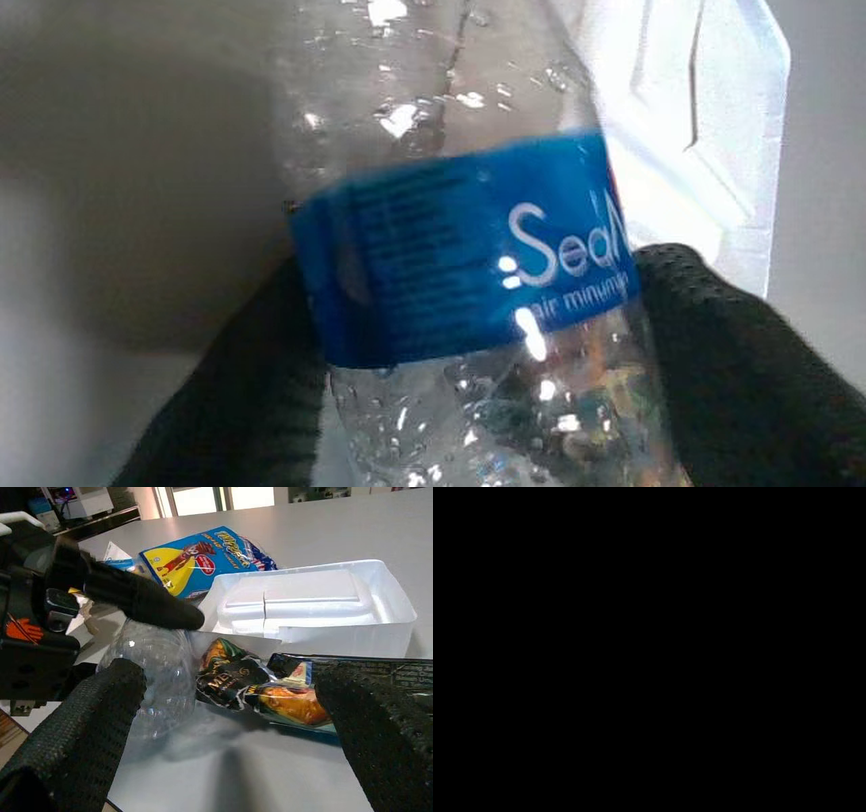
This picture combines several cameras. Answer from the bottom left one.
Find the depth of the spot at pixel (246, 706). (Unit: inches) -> 5.6 inches
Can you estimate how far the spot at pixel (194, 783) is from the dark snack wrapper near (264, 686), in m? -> 0.057 meters
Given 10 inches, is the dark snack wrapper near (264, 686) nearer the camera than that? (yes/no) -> Yes
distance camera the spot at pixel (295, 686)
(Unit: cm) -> 13.7 centimeters
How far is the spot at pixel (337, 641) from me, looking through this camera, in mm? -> 161 millimeters
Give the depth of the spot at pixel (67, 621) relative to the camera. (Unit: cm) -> 12.3 centimeters
